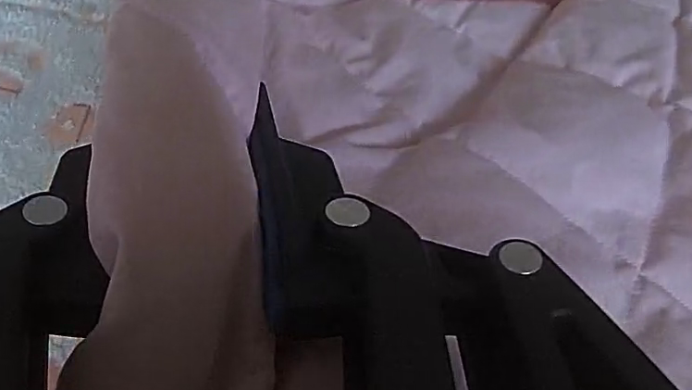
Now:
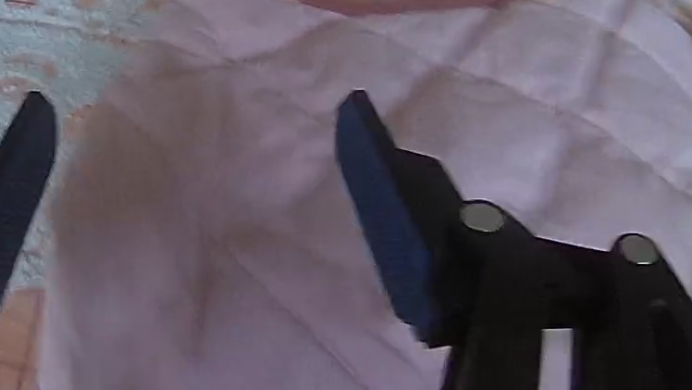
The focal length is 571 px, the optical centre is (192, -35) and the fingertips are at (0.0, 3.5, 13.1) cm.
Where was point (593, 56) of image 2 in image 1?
[675, 45]
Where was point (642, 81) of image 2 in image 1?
out of view
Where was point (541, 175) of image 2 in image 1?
[660, 172]
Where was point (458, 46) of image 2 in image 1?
[516, 35]
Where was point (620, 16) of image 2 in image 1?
[682, 5]
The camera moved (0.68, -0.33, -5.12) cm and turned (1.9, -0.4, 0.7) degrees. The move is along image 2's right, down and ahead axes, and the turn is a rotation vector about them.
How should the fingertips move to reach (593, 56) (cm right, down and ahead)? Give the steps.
Same point in image 1: (675, 45)
Lens distortion: too large to triangulate
Depth ≈ 21.8 cm
Right of the camera ≈ 18.9 cm
Down from the camera ≈ 4.3 cm
Offset = (right, down, depth) − fingertips = (18.9, 4.3, 21.8) − (0.0, 3.5, 13.1) = (18.9, 0.8, 8.7) cm
Between the fingers? no
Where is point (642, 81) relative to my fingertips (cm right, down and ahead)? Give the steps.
Same point in image 1: out of view, so can't triangulate
Depth ≈ 20.2 cm
Right of the camera ≈ 21.1 cm
Down from the camera ≈ 5.5 cm
Offset = (right, down, depth) − fingertips = (21.1, 5.5, 20.2) − (0.0, 3.5, 13.1) = (21.1, 2.0, 7.1) cm
Between the fingers? no
